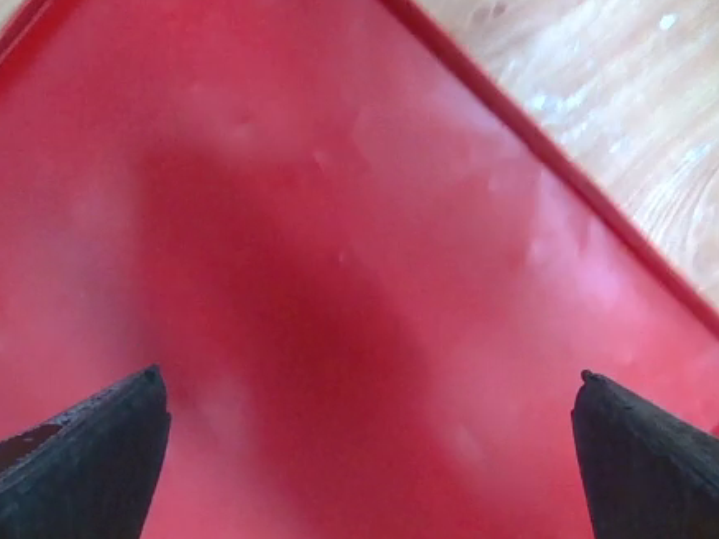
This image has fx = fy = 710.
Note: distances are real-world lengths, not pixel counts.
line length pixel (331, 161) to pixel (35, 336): 101 mm
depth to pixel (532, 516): 230 mm
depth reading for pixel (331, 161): 208 mm
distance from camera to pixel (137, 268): 210 mm
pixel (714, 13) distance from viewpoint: 209 mm
